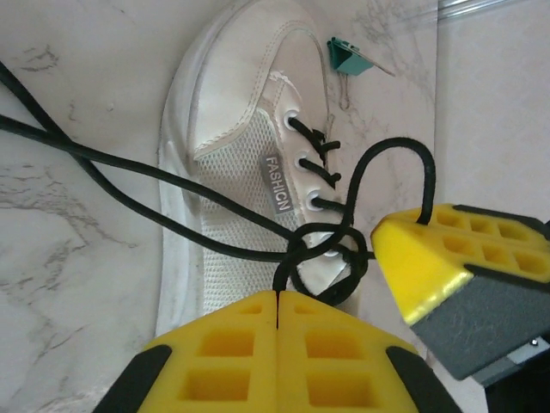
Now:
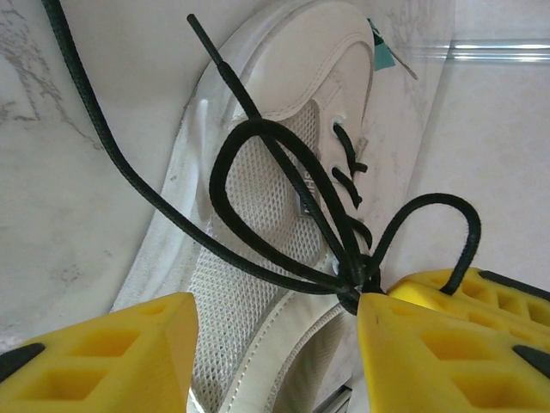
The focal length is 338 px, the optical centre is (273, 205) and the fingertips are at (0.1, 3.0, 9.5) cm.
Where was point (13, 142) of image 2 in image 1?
[75, 266]
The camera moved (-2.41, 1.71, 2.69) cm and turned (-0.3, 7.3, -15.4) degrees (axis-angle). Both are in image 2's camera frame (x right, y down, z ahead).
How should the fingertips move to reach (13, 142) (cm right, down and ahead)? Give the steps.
Match in image 1: (75, 266)
Lens distortion: small
Corrected for the turn = (75, 266) rotated by (0.3, -7.3, 15.4) degrees = (3, 204)
Disparity in y = 204 − 142 = 62 px
Pixels from centre = 204 − 205 = -1 px
Depth = (focal length × move down − pixels from centre × move ahead) / disparity = (338 × 1.71 − (-1) × 2.69) / 62 = (577.98 − (-2.69)) / 62 = 580.67 / 62 = 9.4 cm
Right of the camera = (x − centre x) × depth / focal length = (13 − 273) × 9.4 / 338 = -7.2 cm
Down from the camera = (y − centre y) × depth / focal length = (142 − 205) × 9.4 / 338 = -1.8 cm
Offset = (right, down, depth) − fingertips = (-7.2, -1.8, 9.4) − (0.1, 3.0, 9.5) = (-7.3, -4.8, -0.1) cm
Between the fingers? no
